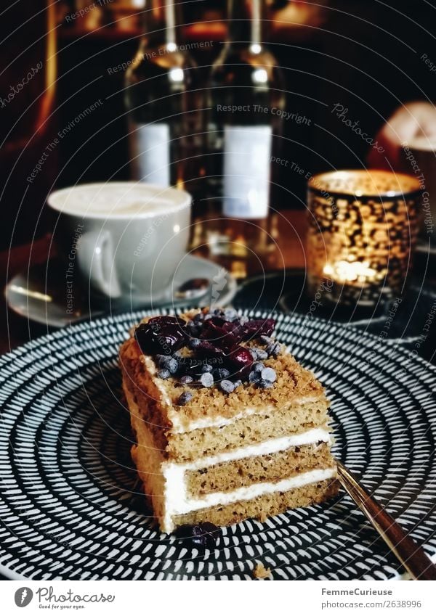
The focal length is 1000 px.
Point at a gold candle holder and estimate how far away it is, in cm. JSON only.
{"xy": [360, 233], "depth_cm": 63.0}
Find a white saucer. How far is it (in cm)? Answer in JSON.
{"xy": [52, 296], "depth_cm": 64.3}
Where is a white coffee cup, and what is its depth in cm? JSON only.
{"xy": [123, 237], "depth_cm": 62.7}
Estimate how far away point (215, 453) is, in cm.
49.2
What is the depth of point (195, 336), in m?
0.528
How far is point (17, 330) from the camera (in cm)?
61.9
